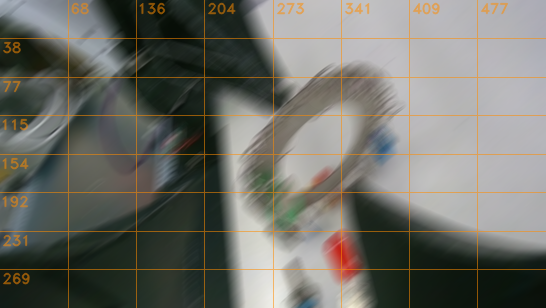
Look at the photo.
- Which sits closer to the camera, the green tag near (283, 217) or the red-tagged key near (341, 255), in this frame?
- The green tag.
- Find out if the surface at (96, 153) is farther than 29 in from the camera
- No.
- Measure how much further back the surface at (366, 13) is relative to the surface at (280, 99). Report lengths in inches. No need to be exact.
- About 11 in.
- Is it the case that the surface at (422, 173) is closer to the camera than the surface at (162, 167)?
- Yes.
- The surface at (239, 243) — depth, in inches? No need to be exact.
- About 14 in.
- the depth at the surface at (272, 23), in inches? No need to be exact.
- About 21 in.
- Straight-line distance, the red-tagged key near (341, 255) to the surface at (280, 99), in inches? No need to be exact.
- About 8 in.
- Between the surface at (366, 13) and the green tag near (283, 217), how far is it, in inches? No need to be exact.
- About 16 in.
